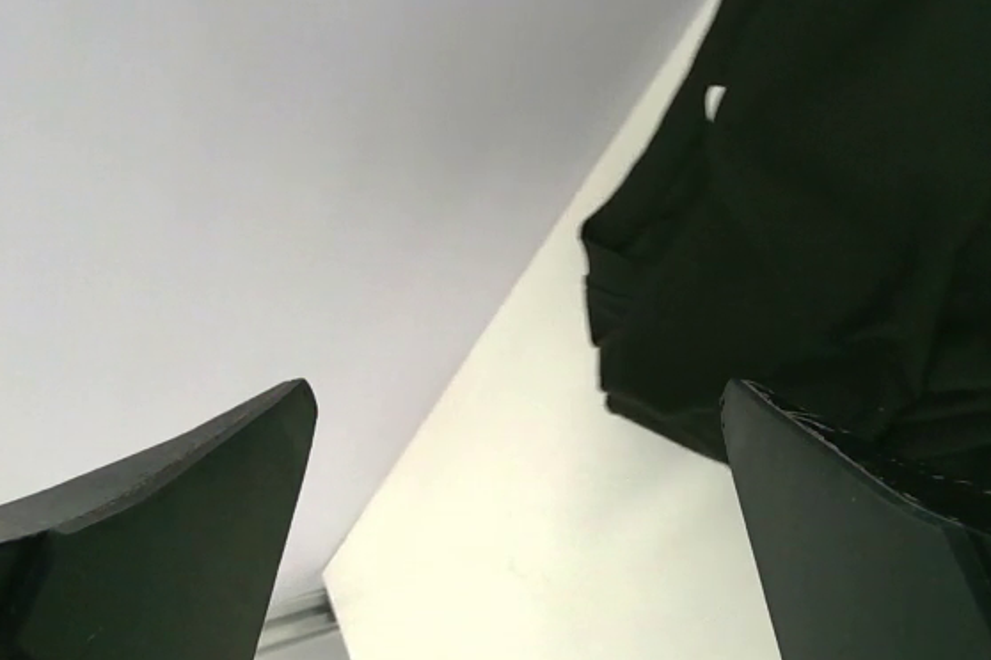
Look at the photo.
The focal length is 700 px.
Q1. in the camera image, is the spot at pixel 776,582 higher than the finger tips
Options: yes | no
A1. no

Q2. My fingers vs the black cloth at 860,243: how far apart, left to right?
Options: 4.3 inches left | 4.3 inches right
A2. 4.3 inches right

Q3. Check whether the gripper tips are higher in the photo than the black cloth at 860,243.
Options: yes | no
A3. no

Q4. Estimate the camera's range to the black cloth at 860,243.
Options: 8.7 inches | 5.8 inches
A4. 8.7 inches

